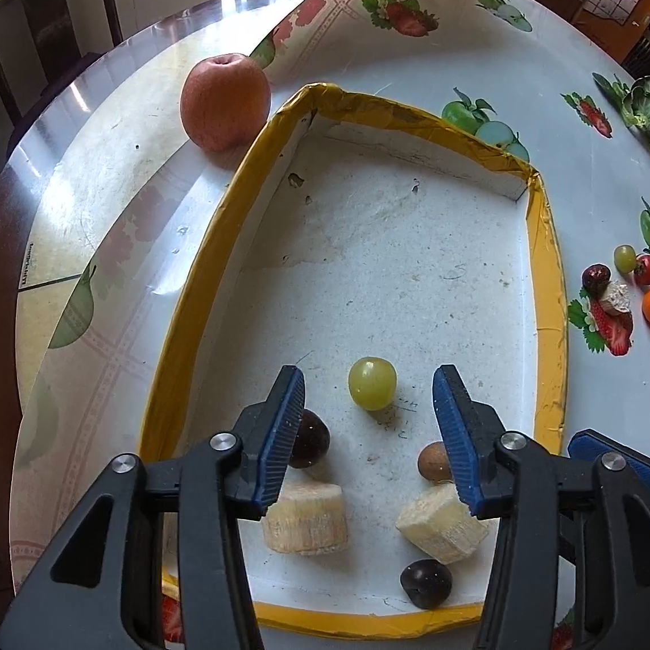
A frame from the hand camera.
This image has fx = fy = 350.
### To get the green grape over to the tray seen at column 547, row 264, would it have to go right or left in the image?
right

### Considering only the image's vertical axis, to reach the green grape, which way does the tray seen at column 547, row 264 need to move?
down

### Is the width of the green grape greater than 3.7 cm? (yes/no)
no

